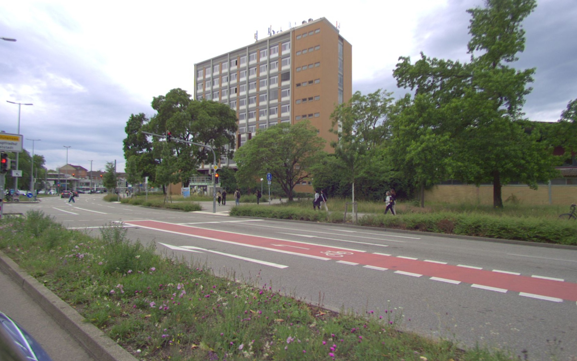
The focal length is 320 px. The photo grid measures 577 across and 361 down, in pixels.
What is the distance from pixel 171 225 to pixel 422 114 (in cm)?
1657

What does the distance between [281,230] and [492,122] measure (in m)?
14.5

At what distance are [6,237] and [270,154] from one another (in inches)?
815

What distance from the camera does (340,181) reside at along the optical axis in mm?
36279

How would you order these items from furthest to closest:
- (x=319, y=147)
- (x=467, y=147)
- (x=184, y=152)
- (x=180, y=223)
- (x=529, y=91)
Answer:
1. (x=184, y=152)
2. (x=319, y=147)
3. (x=467, y=147)
4. (x=529, y=91)
5. (x=180, y=223)

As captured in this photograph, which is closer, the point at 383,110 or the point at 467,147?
the point at 467,147

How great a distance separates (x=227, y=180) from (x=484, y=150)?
4511 cm

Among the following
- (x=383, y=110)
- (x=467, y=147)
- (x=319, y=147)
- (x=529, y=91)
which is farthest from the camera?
(x=383, y=110)

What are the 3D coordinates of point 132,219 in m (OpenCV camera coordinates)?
(-9.14, 2.22, 18.67)

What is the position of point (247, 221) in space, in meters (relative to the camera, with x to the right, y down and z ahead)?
(-2.48, 2.34, 19.14)

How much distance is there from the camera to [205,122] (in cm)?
5518

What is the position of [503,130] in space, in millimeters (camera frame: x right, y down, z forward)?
(13525, -3042, 20755)

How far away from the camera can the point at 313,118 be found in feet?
230

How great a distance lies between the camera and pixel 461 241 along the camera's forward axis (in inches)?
473

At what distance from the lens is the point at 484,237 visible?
41.7 feet

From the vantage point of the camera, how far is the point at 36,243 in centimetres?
757

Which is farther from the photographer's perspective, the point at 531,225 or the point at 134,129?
the point at 134,129

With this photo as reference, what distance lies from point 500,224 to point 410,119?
10095 mm

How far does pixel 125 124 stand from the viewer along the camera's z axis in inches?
2405

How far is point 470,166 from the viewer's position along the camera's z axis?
2040cm

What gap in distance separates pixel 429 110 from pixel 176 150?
45669 mm

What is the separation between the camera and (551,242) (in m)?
11.7
